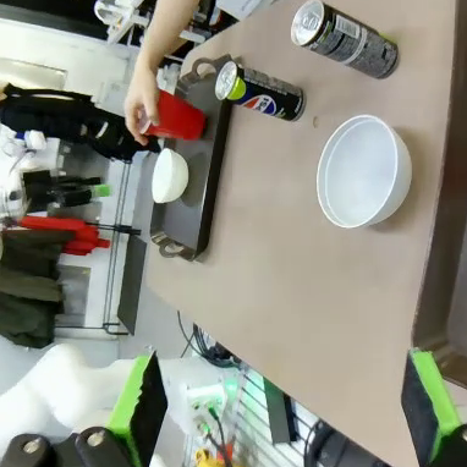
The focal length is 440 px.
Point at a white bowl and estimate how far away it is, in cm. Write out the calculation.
Location: (364, 168)
Edge pixels: (364, 115), (364, 225)
Apparent size = 225 - 115 = 110 px
True size: about 11.3 cm
Depth = focal length * true size / apparent size = 440 * 11.3 / 110 = 45.2 cm
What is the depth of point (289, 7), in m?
0.650
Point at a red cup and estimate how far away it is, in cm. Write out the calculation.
Location: (182, 121)
Edge pixels: (167, 137), (183, 100)
Apparent size = sqrt((183 - 167)^2 + (137 - 100)^2) = 40 px
True size: about 7.4 cm
Depth = focal length * true size / apparent size = 440 * 7.4 / 40 = 81.4 cm
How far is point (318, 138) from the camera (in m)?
0.553
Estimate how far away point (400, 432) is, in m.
0.393
